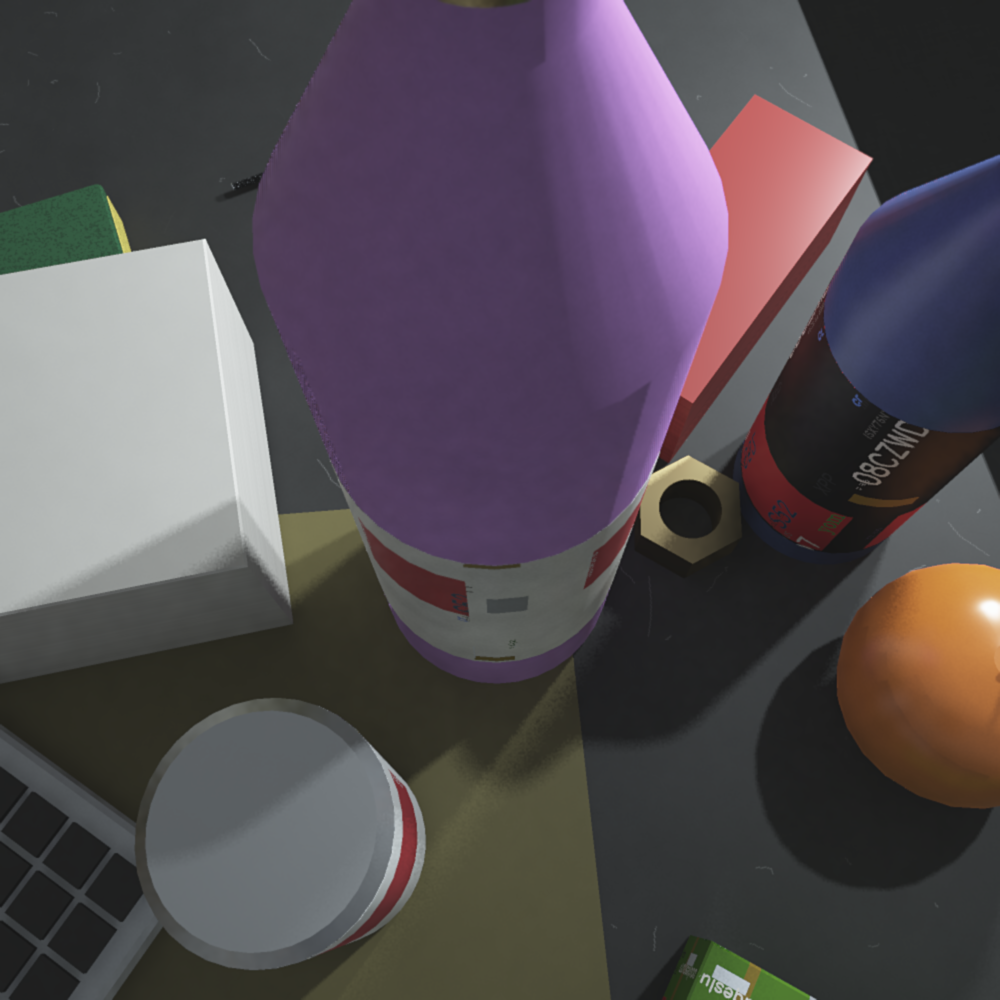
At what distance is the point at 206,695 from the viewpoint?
39.1 cm

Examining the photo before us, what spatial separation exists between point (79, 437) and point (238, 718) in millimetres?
131

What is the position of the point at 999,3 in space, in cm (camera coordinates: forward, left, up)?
(168.4, -81.8, 81.3)

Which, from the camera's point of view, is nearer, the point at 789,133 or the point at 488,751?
the point at 488,751

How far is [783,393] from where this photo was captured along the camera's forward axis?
0.346 meters

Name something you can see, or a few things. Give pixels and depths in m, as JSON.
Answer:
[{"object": "can", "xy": [275, 836], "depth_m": 0.257}]

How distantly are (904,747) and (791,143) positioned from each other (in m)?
0.237

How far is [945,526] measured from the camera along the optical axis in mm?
415

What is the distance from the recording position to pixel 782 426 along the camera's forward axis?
0.351 metres

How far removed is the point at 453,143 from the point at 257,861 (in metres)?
0.187

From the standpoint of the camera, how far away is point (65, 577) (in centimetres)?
32.6

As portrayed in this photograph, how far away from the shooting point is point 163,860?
25.5 centimetres

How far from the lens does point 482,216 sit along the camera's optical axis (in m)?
0.149

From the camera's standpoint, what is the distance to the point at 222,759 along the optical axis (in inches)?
10.39

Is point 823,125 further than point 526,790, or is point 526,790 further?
point 823,125

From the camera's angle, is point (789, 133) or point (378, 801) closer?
point (378, 801)

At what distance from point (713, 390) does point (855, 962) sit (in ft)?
0.703

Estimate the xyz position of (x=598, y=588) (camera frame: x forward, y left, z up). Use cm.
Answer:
(31.8, -3.0, -2.7)
